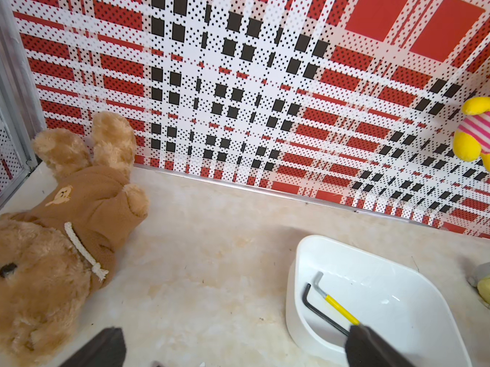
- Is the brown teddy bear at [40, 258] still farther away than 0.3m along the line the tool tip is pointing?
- no
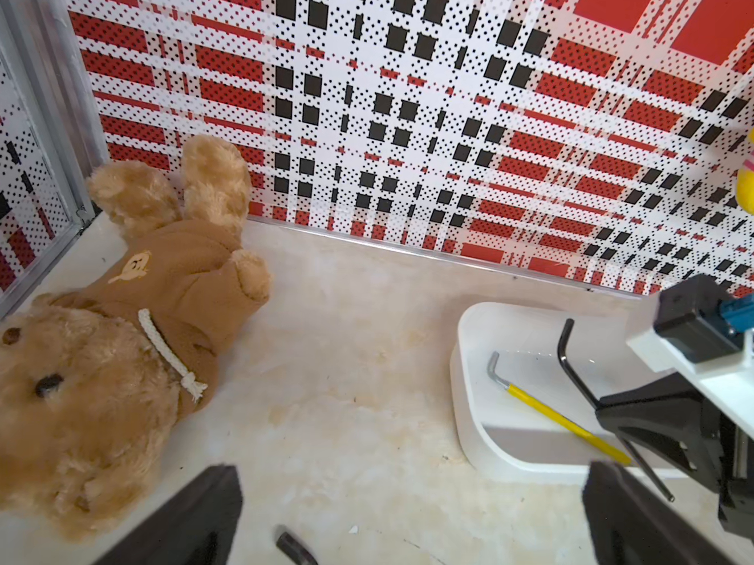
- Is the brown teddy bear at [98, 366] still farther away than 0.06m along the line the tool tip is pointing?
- yes
